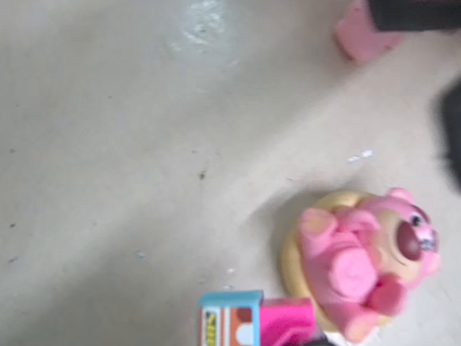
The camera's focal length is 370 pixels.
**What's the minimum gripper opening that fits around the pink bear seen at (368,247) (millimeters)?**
roughly 54 millimeters

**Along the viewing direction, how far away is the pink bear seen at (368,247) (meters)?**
roughly 0.139 meters

